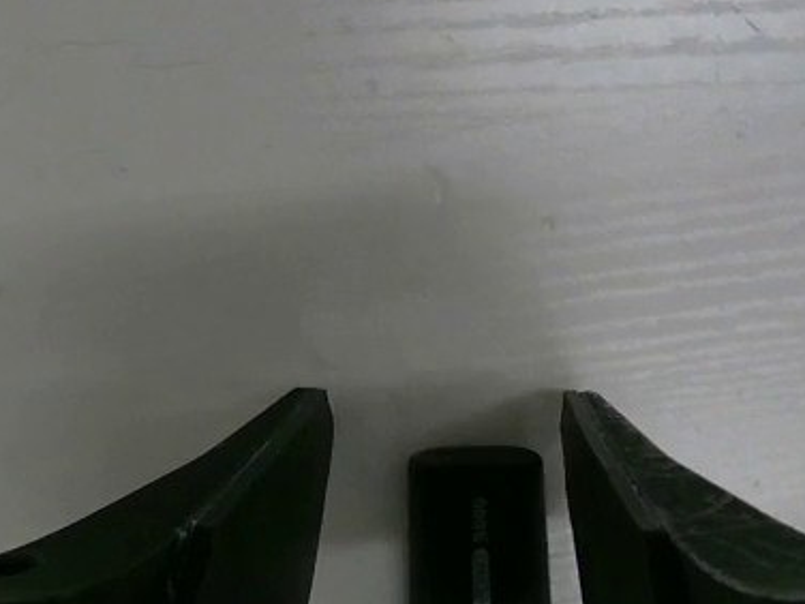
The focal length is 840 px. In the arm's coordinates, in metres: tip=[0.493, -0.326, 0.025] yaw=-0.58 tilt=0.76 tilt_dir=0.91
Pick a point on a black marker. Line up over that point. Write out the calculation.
Black marker: pixel (478, 521)
Where the gripper would land: (443, 400)
Offset right in the image: about 0.006 m
Offset up in the image: about -0.020 m
Image right, in the arm's axes = (cos(yaw), sin(yaw)) = (cos(-0.58), sin(-0.58)) = (0.836, -0.548)
Image up, in the arm's axes = (-sin(yaw), cos(yaw)) = (0.548, 0.836)
Move = offset right * image right + offset up * image up = 0.006 * (0.836, -0.548) + (-0.020) * (0.548, 0.836) = (-0.006, -0.020) m
New position = tip + move = (0.493, -0.326) + (-0.006, -0.020) = (0.487, -0.346) m
Distance to move = sqrt((-0.006)^2 + (-0.020)^2) = 0.021 m
Lined up before moving (within 0.02 m)? 0.021 >= 0.02, so no
